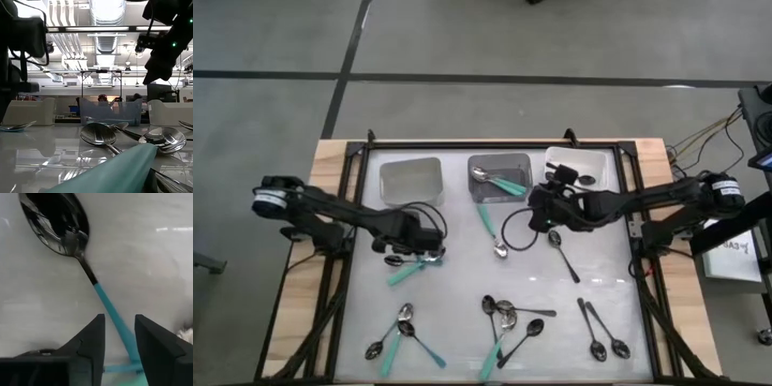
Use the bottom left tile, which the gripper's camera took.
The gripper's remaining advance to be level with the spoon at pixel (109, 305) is 1.0 in.
